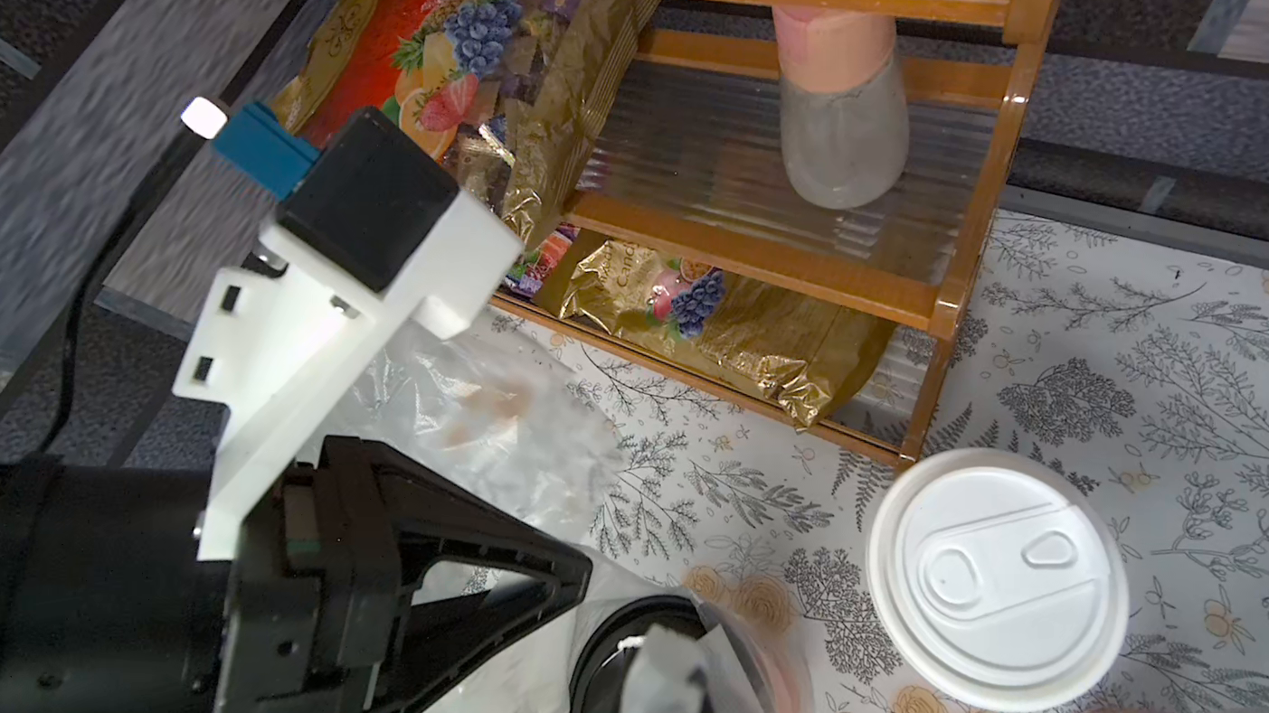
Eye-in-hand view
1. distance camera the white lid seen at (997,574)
Around 8.9 inches.
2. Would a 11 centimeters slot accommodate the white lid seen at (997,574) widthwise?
Yes
